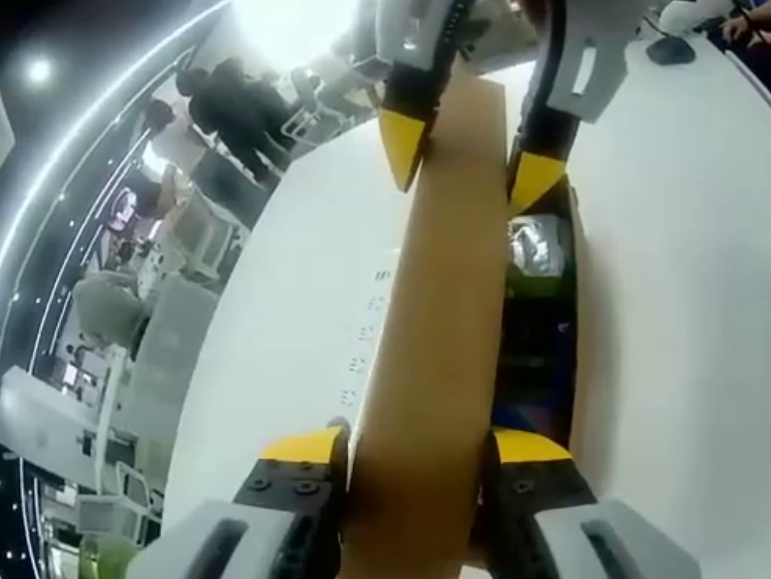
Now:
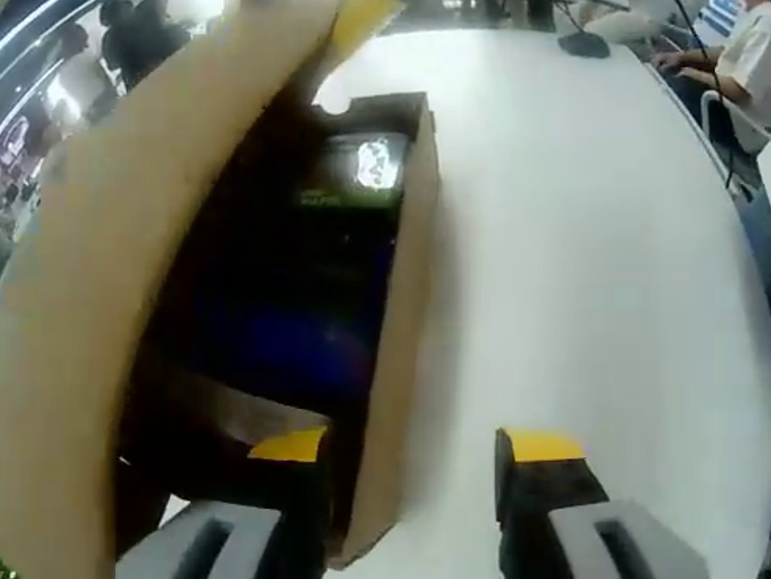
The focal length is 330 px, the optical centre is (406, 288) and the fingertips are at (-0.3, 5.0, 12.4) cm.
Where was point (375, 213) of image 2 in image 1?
[548, 300]
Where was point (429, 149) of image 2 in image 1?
[577, 224]
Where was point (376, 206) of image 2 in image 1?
[549, 295]
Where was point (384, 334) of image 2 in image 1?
[575, 408]
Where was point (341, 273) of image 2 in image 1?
[528, 361]
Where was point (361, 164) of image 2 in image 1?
[524, 253]
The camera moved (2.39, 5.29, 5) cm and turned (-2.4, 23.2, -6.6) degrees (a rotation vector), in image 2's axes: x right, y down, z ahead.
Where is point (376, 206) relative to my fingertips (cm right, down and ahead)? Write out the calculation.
Match in image 1: (549, 295)
Lens distortion: small
Corrected for the turn = (549, 295) rotated by (2.4, -23.2, 6.6) degrees = (407, 289)
Parallax in y = 289 - 206 = 83 px
Pixels from centre = 289 - 288 = 1 px
Depth = (focal length * move down - pixels from centre * move ahead) / parallax = (330 * 5.29 - 1 * 5) / 83 = (1745.7 - 5) / 83 = 1740.7 / 83 = 21.0 cm
Right of the camera = (x - centre x) * depth / focal length = (376 - 406) * 21.0 / 330 = -1.9 cm
Down from the camera = (y - centre y) * depth / focal length = (206 - 288) * 21.0 / 330 = -5.2 cm
From the fingertips = (right, down, depth) - fingertips = (-1.9, -5.2, 21.0) - (-0.3, 5.0, 12.4) = (-1.6, -10.2, 8.6) cm
Would the fingertips close on that exact spot? no
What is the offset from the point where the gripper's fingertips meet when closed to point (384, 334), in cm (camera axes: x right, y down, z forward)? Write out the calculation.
Match in image 1: (575, 408)
Lens distortion: too large to triangulate
Estimated depth: about 13.8 cm
Right of the camera = (x - centre x) * depth / focal length = (384 - 406) * 13.8 / 330 = -0.9 cm
Down from the camera = (y - centre y) * depth / focal length = (334 - 288) * 13.8 / 330 = 1.9 cm
From the fingertips = (right, down, depth) - fingertips = (-0.9, 1.9, 13.8) - (-0.3, 5.0, 12.4) = (-0.6, -3.1, 1.4) cm
Would the fingertips close on that exact spot? no
